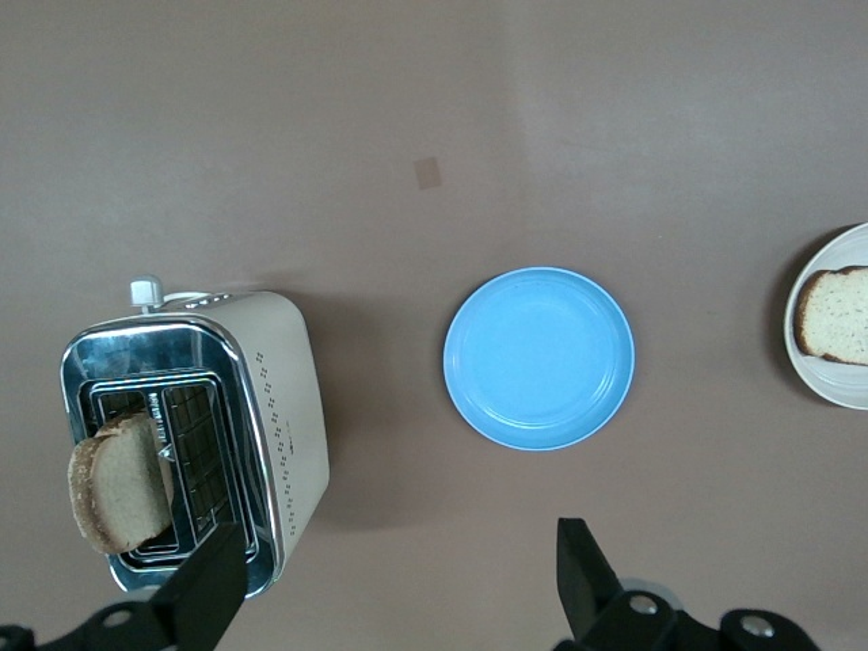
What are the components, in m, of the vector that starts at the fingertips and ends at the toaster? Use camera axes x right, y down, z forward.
(-0.159, -0.036, 0.234)
